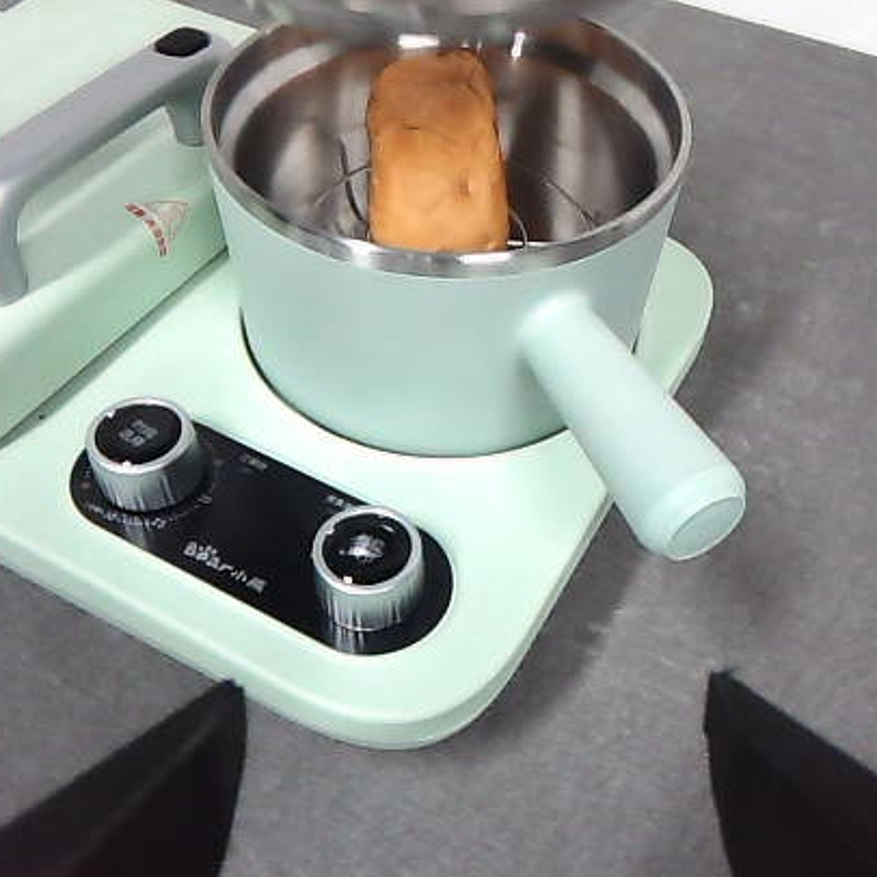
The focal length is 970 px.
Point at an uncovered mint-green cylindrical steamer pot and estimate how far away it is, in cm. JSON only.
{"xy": [407, 351], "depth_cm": 29.9}
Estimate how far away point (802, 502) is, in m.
0.404
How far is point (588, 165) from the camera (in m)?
0.356
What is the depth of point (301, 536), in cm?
31.1
